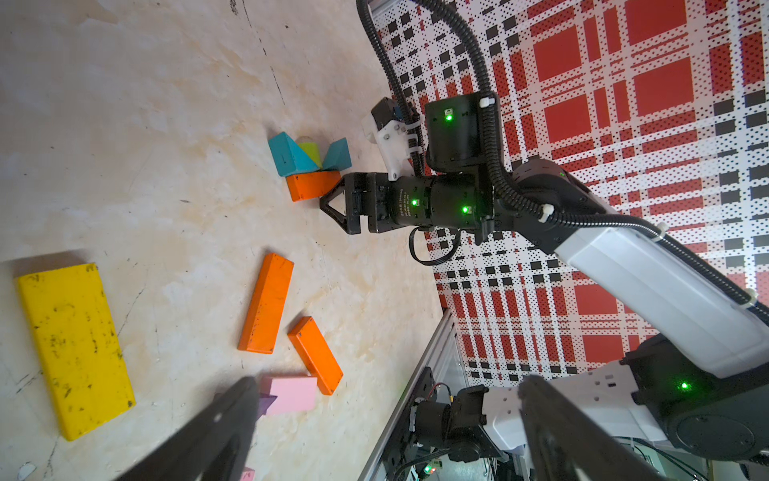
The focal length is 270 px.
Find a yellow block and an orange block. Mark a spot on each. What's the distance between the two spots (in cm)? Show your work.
Yellow block: pixel (78, 296), depth ≈ 15.6 cm
Orange block: pixel (268, 301), depth ≈ 26.2 cm
Difference across the image ≈ 6.9 cm
Depth difference = 26.2 - 15.6 = 10.6 cm
Straight-line distance = √(difference across the image² + depth difference²) = √(6.9² + 10.6²) = 12.6 cm
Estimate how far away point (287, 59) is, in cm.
34.9
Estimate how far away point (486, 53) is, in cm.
55.6
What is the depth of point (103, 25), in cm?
19.5
